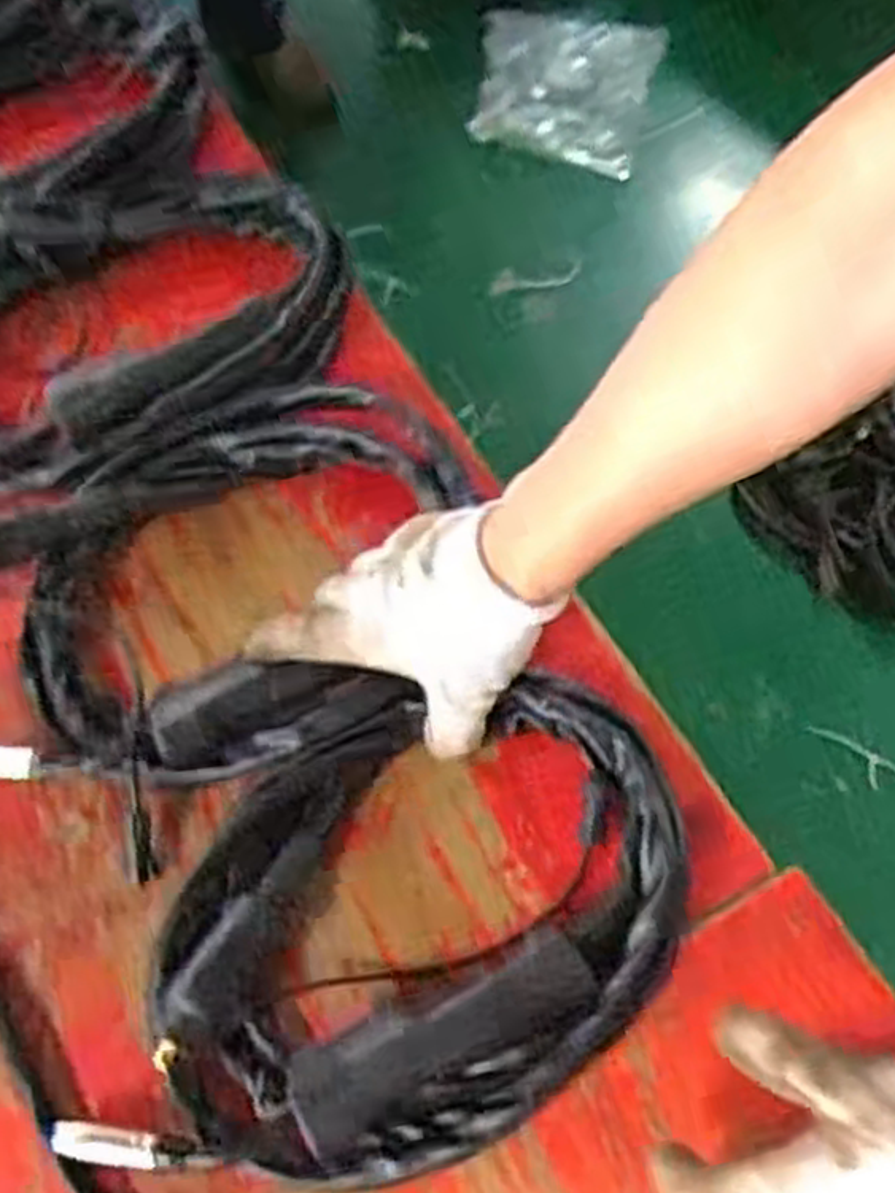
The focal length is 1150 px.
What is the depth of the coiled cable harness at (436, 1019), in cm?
59.0
